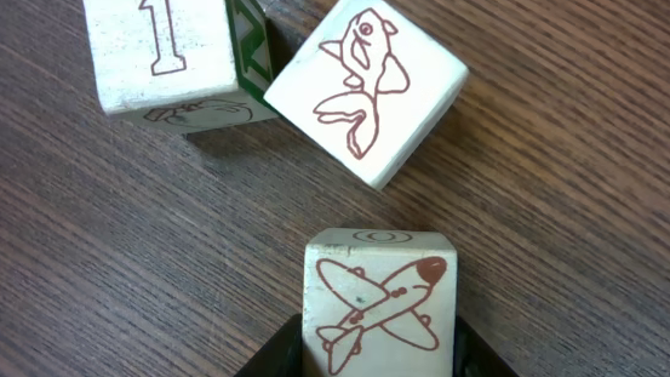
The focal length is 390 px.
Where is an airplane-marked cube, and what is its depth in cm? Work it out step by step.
Pixel: (379, 274)
Opposite edges: (304, 307), (454, 315)
Apparent size = √((454 − 304)² + (315 − 307)²) = 150 px
Actual size ≈ 3.0 cm
Depth = focal length × actual size / apparent size = 390 × 3.0 / 150 = 7.8 cm
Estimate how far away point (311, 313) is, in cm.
8.0
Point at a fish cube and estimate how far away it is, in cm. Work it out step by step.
Pixel: (366, 87)
Opposite edges: (321, 144), (416, 25)
Apparent size = √((416 − 321)² + (144 − 25)²) = 152 px
Actual size ≈ 3.0 cm
Depth = focal length × actual size / apparent size = 390 × 3.0 / 152 = 7.7 cm
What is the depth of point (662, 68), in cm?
10.3
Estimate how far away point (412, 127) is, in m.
0.077
